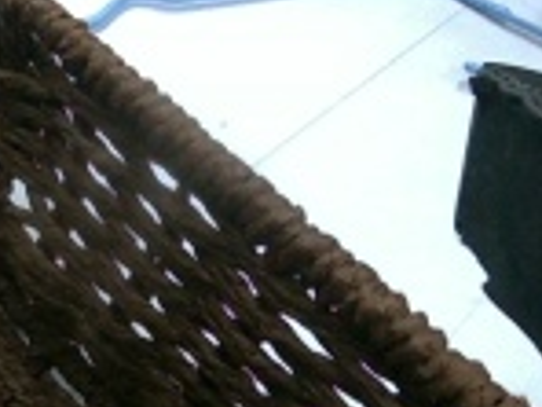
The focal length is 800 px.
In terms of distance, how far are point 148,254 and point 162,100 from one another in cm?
3.7

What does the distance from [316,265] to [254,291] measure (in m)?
0.020

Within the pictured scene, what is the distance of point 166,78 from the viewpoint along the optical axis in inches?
12.42

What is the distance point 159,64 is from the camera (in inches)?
12.56

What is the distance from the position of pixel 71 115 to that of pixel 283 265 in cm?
6.1

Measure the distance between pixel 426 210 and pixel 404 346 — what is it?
0.604ft

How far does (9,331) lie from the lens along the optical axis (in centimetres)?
23.1

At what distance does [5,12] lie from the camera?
0.163 metres

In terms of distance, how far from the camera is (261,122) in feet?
1.032

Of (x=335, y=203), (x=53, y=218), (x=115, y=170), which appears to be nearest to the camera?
(x=115, y=170)

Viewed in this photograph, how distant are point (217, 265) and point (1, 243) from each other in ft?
0.271

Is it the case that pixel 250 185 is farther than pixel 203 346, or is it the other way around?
pixel 203 346

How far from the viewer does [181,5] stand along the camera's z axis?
342mm

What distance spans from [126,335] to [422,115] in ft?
0.641

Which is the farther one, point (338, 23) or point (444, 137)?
point (338, 23)

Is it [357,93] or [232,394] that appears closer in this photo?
[232,394]

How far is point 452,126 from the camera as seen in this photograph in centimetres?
34.1

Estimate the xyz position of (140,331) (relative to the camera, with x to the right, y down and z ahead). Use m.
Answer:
(-0.031, 0.030, 0.184)

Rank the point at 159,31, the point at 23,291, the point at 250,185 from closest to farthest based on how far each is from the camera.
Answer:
the point at 250,185
the point at 23,291
the point at 159,31

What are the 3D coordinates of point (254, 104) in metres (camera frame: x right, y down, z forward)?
(-0.008, -0.040, 0.319)

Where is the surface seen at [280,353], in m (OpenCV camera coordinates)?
(0.001, 0.029, 0.155)

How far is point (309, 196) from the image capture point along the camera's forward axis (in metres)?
0.299

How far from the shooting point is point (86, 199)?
0.588 ft
